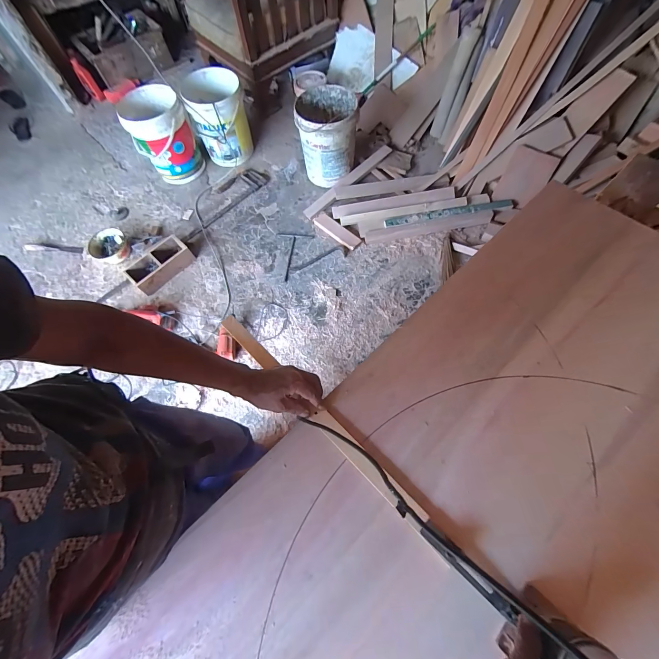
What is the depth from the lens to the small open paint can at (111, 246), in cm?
159.2
